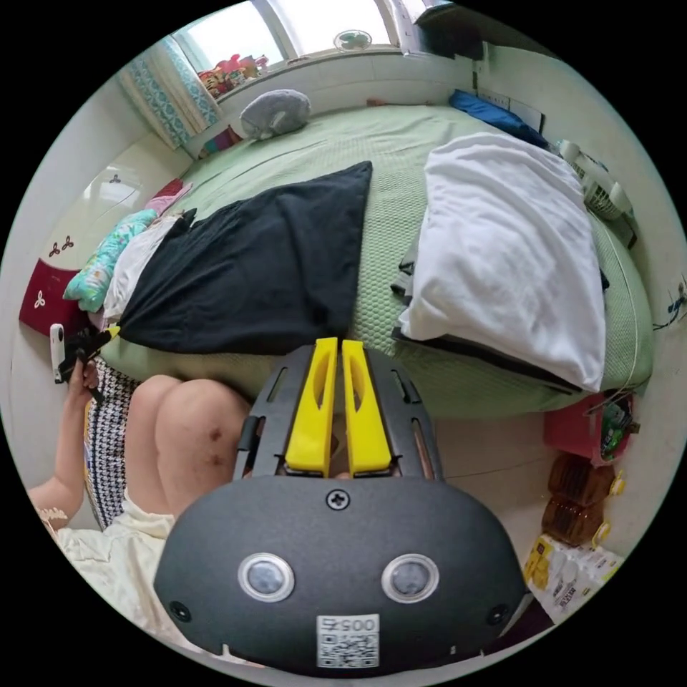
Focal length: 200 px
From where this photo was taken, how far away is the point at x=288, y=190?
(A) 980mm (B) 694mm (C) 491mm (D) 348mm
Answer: D
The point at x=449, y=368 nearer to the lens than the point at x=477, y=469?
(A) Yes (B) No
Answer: A
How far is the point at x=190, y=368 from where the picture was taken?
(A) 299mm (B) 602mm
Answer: A
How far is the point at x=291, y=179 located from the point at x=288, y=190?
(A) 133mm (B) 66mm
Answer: B
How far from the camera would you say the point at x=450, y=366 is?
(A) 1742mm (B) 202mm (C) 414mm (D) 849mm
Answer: B
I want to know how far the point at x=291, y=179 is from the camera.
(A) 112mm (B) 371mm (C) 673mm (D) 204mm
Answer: B
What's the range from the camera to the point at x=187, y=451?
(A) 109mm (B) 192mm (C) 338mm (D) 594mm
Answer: B
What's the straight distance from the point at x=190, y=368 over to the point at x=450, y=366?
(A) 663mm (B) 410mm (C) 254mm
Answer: B
